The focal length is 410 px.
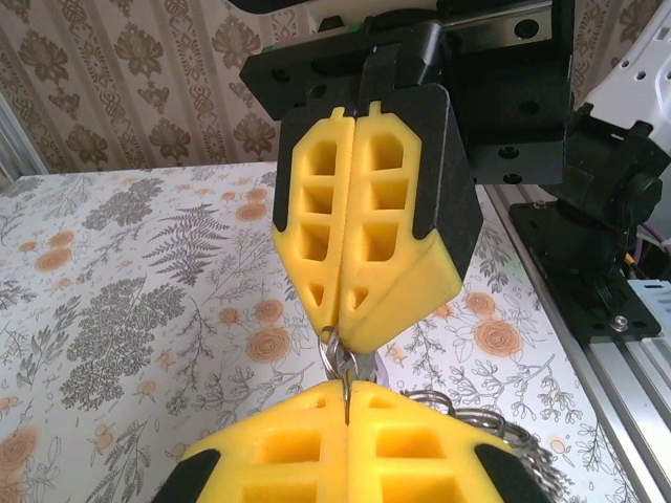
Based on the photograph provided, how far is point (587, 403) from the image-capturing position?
30.6cm

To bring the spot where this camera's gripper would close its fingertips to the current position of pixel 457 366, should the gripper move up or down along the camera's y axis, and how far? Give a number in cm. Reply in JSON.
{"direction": "down", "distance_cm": 6.0}

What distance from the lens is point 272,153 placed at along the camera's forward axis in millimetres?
685

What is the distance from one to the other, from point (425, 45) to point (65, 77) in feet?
2.274

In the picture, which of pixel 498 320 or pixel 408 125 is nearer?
pixel 408 125

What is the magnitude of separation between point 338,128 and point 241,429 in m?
0.079

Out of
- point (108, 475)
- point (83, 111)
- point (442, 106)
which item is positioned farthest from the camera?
point (83, 111)

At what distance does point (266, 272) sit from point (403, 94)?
0.354 metres

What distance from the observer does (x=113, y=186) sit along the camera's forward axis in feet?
1.991

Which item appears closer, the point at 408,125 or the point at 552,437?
the point at 408,125

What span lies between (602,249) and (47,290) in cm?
56.3

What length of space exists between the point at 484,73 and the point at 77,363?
40.1 centimetres

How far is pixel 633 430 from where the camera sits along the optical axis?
289mm

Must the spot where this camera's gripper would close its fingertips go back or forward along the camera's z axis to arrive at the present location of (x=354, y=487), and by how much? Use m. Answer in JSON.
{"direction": "back", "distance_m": 0.039}

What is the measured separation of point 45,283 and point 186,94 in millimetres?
338

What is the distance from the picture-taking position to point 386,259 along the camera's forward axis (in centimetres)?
11.5

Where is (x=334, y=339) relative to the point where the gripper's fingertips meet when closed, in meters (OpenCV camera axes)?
(-0.003, -0.012, 0.013)

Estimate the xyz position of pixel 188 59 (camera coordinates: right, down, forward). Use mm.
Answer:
(-219, -280, 587)

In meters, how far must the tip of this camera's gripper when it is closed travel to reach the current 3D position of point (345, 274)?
0.032

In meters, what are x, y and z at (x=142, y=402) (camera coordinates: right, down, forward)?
(-0.160, 0.123, 0.330)

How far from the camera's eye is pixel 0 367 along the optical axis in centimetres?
36.5

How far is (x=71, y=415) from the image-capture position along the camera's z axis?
0.325 meters

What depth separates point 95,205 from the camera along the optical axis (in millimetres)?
568

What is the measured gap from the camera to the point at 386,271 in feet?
0.332

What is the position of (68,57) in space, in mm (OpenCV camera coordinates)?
(-393, -284, 587)

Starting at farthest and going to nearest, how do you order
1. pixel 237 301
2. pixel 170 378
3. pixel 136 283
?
1. pixel 136 283
2. pixel 237 301
3. pixel 170 378
